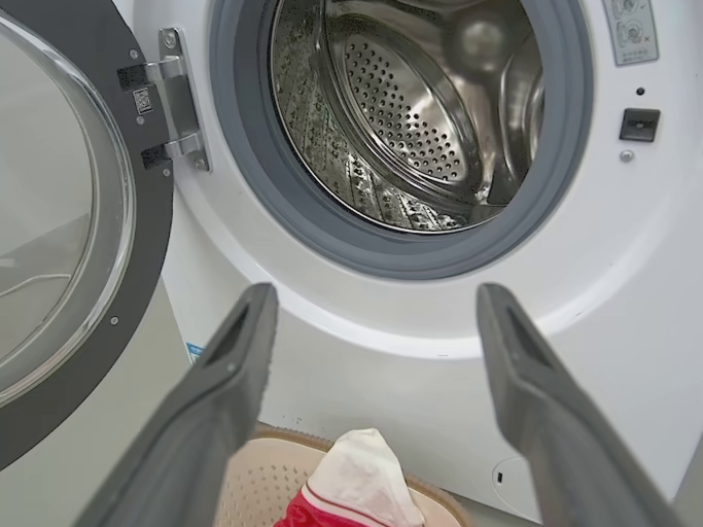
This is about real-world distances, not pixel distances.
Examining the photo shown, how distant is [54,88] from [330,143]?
448 mm

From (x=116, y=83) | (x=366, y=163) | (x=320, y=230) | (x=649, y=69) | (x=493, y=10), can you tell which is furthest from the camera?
(x=366, y=163)

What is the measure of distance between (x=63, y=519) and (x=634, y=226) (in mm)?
758

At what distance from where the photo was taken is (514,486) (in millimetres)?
560

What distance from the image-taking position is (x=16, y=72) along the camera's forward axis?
41.4cm

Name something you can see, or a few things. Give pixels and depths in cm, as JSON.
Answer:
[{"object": "machine", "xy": [690, 265], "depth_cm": 35.7}]

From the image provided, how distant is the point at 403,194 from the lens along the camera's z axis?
841 mm

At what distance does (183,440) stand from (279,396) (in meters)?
0.621

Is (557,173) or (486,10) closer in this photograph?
(557,173)

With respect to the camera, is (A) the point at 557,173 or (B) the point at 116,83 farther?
(B) the point at 116,83

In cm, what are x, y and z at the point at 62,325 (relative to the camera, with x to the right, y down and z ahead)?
(-27.0, 5.8, 48.0)

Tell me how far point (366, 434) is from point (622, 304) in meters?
0.298

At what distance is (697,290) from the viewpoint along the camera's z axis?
36.3 centimetres

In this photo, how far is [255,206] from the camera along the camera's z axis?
0.556 m

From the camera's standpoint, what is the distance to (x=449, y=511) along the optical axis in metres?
0.473

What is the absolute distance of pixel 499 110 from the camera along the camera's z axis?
0.759 m

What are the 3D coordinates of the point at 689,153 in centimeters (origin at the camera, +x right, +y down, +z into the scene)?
(22.5, -7.3, 33.2)

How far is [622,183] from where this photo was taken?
36.9 cm
